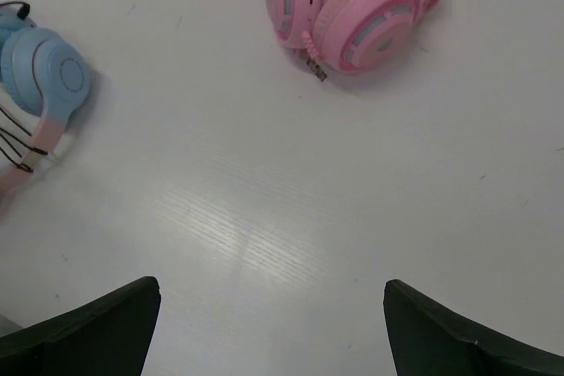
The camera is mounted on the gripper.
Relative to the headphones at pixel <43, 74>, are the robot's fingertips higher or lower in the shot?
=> lower
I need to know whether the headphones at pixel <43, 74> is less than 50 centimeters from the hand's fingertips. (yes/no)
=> yes
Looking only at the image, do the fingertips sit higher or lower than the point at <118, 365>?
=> higher
